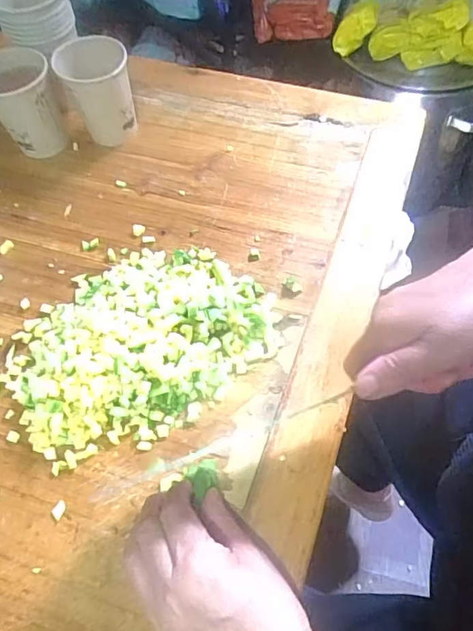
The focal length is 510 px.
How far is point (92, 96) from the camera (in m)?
0.51
